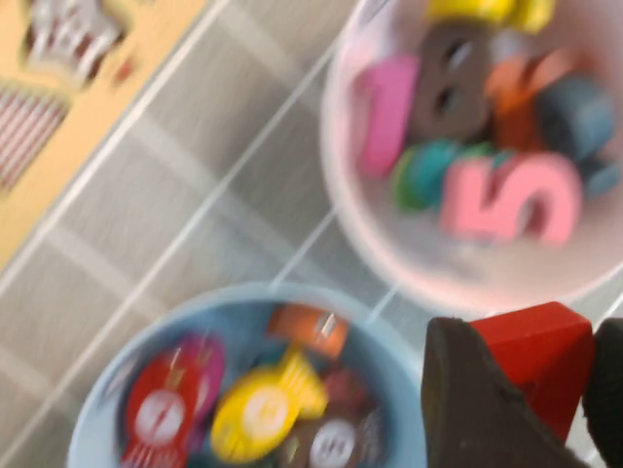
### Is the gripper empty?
No, it's holding something red.

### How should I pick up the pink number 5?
Grip it gently by opposite edges and lift straight up.

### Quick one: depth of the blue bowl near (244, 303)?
22.5 cm

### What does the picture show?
A dark gripper holds a red block near a pink bowl of colorful number shapes and a blue bowl of small colorful toys, on a grey checked surface.

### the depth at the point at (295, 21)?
21.2 cm

